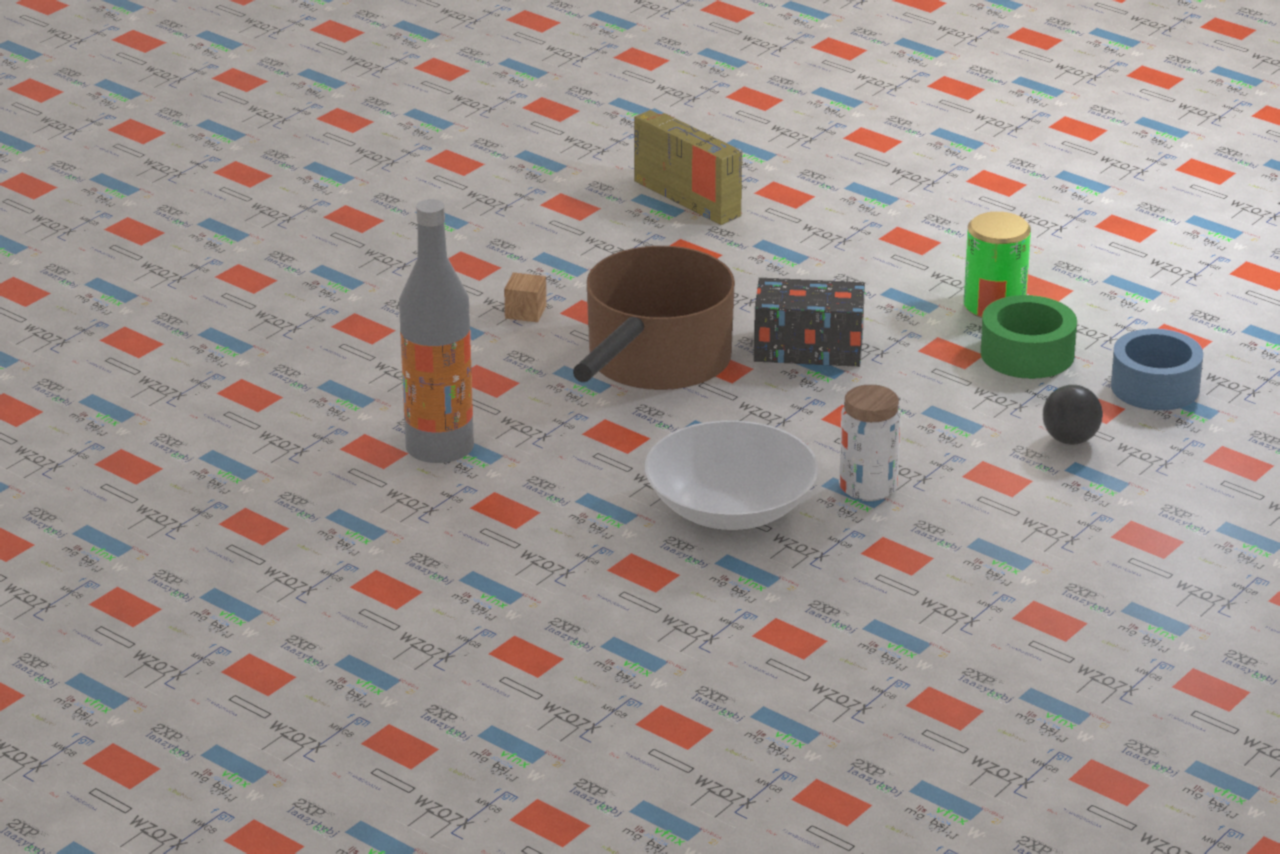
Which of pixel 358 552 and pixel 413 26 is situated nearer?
pixel 358 552

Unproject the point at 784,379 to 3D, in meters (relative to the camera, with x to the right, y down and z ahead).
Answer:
(0.165, -0.054, 3.946)

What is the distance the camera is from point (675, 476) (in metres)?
3.740

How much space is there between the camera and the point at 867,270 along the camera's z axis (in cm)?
416.0

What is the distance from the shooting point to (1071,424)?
3786mm

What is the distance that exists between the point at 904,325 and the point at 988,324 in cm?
12.9

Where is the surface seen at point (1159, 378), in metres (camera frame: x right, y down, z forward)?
(0.582, -0.054, 3.864)

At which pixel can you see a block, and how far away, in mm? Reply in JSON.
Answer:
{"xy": [525, 297], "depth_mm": 4042}

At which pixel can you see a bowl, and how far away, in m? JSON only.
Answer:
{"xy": [731, 473], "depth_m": 3.765}

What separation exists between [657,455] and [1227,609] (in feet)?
2.071

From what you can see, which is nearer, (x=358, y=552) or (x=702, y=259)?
(x=358, y=552)

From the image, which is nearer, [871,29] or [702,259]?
[702,259]

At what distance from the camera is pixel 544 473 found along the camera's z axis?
3780 mm

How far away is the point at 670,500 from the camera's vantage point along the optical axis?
11.945 ft

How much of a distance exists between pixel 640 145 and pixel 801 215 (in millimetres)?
222

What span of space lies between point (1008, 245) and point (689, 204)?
468 millimetres

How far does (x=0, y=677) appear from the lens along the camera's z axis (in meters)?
3.463

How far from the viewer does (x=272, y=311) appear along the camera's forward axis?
408.0cm

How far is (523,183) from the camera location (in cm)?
435.0
